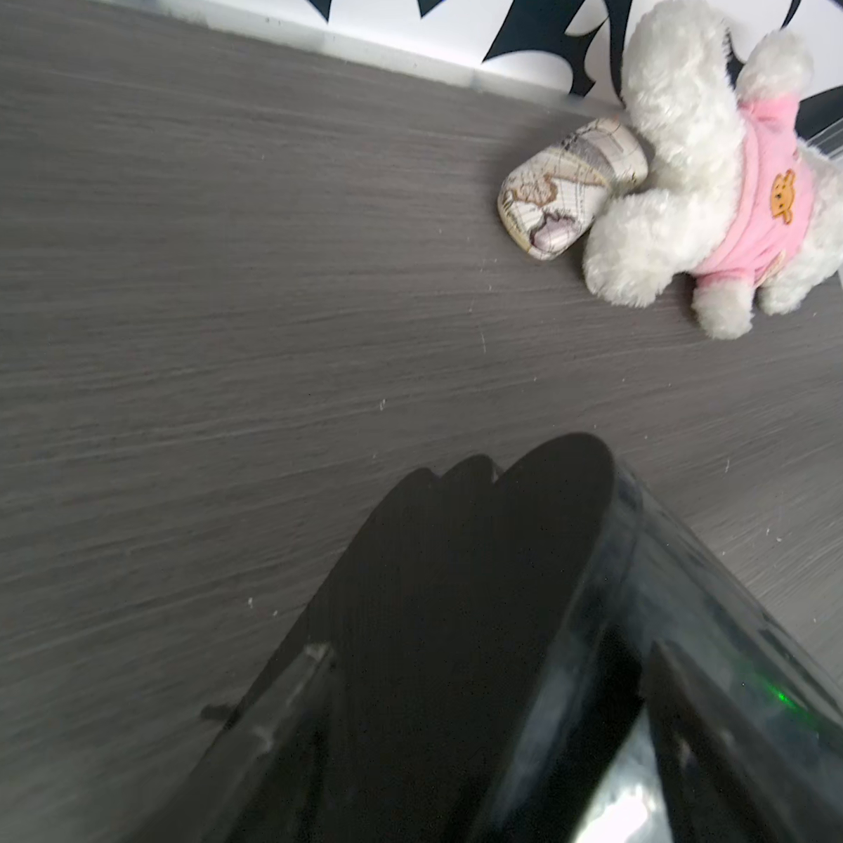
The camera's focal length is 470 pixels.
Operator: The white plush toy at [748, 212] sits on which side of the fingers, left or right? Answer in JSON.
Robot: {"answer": "right"}
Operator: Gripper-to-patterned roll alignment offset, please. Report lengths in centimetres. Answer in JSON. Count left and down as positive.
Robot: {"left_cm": -5, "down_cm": -6}
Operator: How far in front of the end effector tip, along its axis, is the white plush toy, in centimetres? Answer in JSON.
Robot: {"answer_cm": 34}
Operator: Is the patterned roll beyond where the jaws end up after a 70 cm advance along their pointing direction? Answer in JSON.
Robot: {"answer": false}
